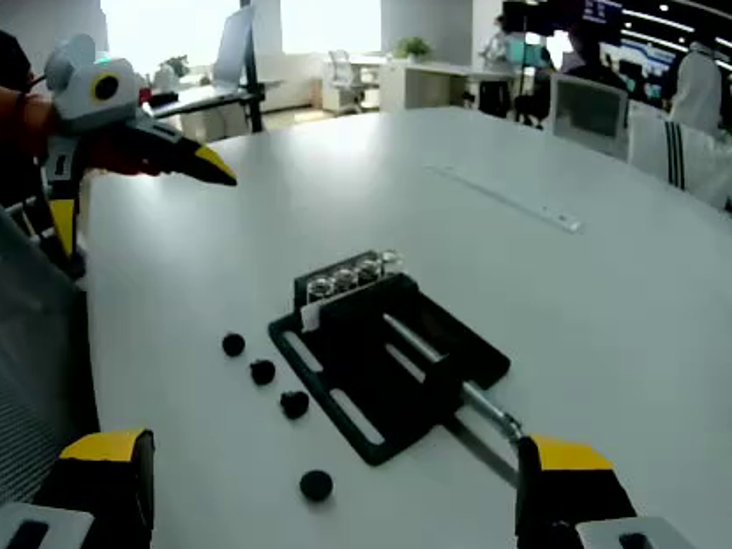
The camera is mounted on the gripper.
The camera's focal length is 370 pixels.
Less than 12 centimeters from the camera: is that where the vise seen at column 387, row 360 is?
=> nope
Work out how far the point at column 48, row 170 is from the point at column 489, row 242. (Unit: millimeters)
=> 476 millimeters
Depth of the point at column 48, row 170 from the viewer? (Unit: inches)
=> 8.8 inches
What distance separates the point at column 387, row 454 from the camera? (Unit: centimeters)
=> 21.4 centimeters
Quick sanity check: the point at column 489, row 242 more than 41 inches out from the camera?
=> nope
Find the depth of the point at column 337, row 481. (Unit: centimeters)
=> 20.4 centimeters
